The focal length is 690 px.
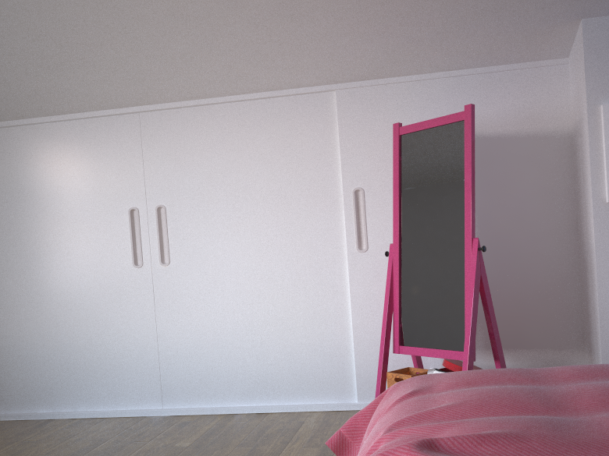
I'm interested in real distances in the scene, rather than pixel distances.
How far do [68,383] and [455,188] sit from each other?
2.52m

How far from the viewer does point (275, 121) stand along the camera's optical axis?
12.6 feet

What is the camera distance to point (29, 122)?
4.08 m

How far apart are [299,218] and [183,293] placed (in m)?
0.79

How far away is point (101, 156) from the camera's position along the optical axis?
13.2 ft

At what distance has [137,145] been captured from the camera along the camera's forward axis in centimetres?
398

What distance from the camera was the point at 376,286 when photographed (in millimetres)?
3687

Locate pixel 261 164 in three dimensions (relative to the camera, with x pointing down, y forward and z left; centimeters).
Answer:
(-35, 384, 23)

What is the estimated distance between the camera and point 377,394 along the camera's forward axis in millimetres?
3307

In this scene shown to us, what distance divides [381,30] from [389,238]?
107cm

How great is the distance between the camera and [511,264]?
3.55m

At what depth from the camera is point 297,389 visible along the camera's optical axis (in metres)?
3.78

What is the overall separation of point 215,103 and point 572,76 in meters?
1.87

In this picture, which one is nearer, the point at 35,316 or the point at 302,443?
the point at 302,443

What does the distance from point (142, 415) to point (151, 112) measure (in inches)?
68.0

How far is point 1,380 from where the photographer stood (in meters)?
4.14

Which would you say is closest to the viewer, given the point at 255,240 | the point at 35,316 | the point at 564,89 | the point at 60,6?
the point at 60,6

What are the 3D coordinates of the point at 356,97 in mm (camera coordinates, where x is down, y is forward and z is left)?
(-696, 3724, -277)

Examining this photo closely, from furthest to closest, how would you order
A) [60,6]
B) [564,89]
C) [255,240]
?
[255,240]
[564,89]
[60,6]

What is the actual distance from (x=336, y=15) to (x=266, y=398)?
2052 millimetres

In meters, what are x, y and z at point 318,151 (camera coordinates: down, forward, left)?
(-0.41, 3.78, -0.08)

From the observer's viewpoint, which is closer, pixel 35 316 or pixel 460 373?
pixel 460 373

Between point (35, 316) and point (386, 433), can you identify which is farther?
point (35, 316)
